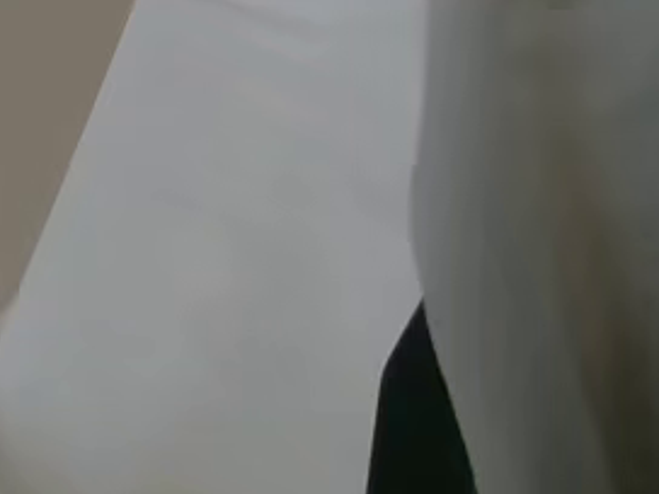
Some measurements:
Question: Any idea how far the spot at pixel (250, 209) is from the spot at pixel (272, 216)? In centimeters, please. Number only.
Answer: 0.4

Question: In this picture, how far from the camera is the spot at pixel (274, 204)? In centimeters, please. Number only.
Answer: 17.1

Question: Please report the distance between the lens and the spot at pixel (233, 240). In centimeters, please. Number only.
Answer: 17.3

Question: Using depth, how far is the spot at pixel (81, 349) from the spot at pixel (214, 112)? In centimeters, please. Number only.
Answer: 4.8

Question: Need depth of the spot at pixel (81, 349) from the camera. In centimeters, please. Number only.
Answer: 18.3

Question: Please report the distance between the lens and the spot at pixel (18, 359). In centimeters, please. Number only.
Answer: 18.9

